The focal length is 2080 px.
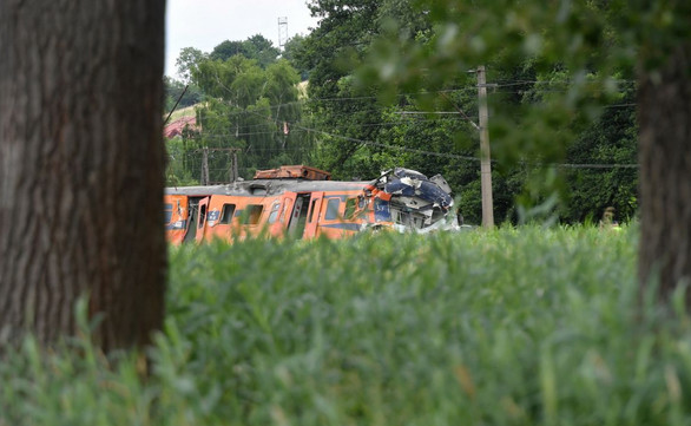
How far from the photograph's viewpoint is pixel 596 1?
14381 millimetres

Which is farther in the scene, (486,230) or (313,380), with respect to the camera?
(486,230)

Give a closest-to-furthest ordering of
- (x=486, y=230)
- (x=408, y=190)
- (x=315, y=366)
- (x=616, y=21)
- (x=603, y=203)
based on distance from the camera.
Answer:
(x=315, y=366) → (x=616, y=21) → (x=486, y=230) → (x=408, y=190) → (x=603, y=203)

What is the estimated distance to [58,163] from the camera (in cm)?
778

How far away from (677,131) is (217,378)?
188 centimetres

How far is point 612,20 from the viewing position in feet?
29.3

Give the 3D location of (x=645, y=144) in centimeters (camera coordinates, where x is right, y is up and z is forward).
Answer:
(101, 23, 706)

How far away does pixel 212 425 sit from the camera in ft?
22.1

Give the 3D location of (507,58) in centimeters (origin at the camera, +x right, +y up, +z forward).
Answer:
(64, 61, 825)

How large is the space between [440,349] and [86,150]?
192 centimetres

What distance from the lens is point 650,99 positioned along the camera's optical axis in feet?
23.1

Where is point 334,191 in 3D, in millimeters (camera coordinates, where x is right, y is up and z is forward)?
(-261, 495, 48600)

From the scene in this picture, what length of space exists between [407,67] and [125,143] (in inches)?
43.2

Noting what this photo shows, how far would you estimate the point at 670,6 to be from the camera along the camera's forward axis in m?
6.21

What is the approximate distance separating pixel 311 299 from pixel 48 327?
4.21 ft

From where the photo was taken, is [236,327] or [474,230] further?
[474,230]

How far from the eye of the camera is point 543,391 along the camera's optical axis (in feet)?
18.4

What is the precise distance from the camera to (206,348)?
7814 millimetres

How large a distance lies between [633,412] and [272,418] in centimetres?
140

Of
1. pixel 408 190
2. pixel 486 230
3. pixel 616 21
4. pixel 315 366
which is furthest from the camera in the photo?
pixel 408 190

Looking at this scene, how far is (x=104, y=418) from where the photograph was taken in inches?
233

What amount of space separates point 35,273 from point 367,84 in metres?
1.43
